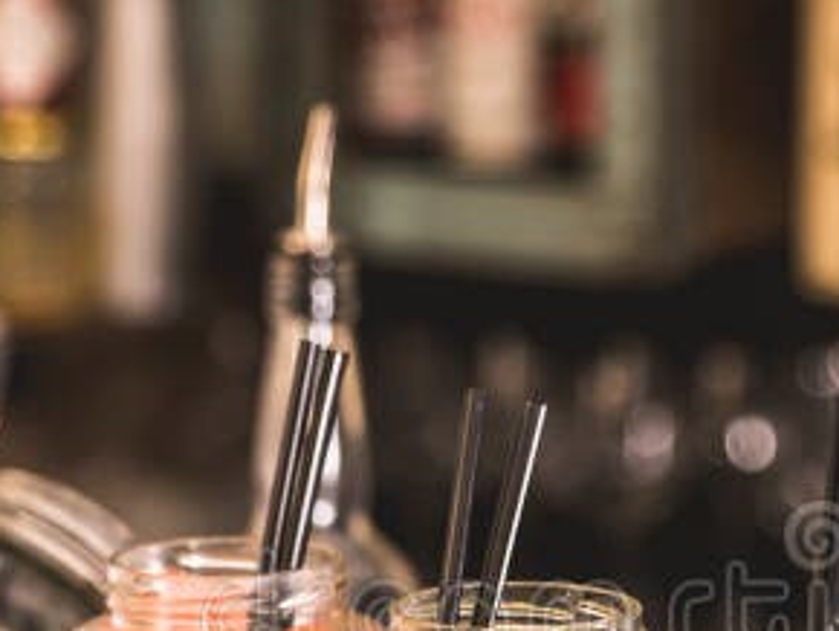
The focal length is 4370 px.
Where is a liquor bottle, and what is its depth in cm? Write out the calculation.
Pixel: (322, 319)
Edges: (311, 111), (357, 609)
Span in pixels = √((357 − 311)² + (609 − 111)²) = 500 px
Real span ≈ 14.5 cm
Distance = focal length × real span ÷ span in pixels = 4370 × 14.5 ÷ 500 = 126.7 cm
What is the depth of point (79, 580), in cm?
126.5
